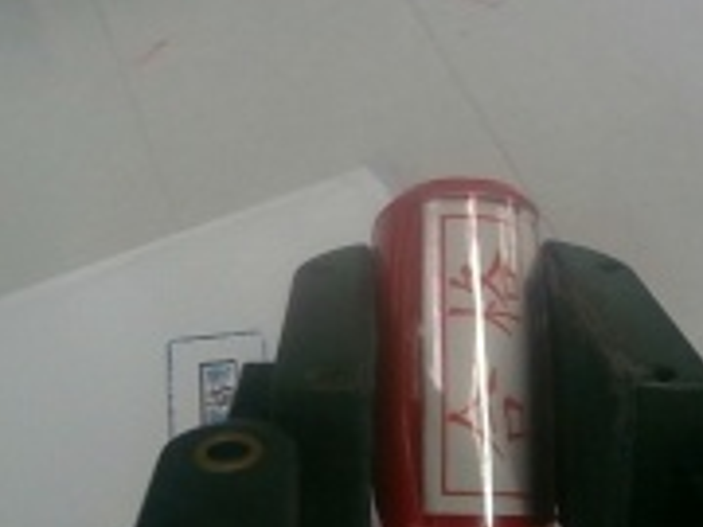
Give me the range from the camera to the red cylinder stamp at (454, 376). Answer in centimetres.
8.8
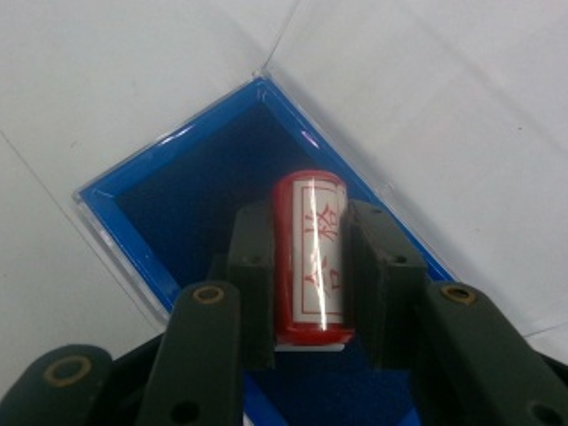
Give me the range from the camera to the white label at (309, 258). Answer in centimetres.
8.7
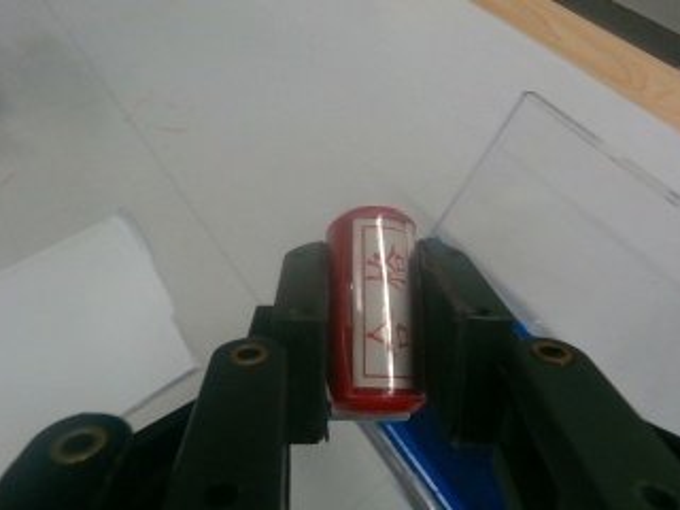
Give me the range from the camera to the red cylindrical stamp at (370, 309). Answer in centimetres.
8.7
